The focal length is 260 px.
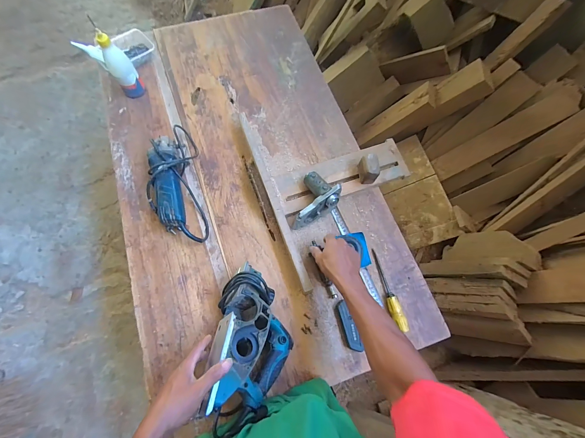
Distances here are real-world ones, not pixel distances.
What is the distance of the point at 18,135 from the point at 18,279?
2.774ft

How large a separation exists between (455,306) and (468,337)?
0.531ft

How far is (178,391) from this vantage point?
0.383 m

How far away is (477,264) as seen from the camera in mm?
990

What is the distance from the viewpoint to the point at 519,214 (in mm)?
1098

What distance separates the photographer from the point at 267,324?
0.527 m

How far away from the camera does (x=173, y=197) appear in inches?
24.72

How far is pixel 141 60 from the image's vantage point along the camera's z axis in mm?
836

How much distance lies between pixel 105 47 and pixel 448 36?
4.731 ft

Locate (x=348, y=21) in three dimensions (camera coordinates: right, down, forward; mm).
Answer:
(295, -1044, 1351)

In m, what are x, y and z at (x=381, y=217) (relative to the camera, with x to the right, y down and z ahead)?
(0.246, -0.005, 0.712)

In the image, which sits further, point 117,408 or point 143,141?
point 117,408

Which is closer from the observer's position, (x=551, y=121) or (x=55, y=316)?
(x=551, y=121)

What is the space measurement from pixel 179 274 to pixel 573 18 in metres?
1.774

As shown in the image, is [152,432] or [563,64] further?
[563,64]

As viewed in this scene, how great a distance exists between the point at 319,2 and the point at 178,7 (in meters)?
1.110

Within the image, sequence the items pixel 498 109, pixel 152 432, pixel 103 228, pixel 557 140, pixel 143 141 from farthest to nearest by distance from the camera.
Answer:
pixel 103 228
pixel 498 109
pixel 557 140
pixel 143 141
pixel 152 432

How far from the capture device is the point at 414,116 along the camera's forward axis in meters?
1.320

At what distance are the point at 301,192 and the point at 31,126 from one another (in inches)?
71.68

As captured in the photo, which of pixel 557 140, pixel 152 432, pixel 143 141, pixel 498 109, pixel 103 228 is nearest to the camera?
pixel 152 432

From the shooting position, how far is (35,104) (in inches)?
60.25

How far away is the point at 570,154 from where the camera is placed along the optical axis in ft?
3.311

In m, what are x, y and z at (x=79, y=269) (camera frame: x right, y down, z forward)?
(-1.103, 0.262, 1.326)
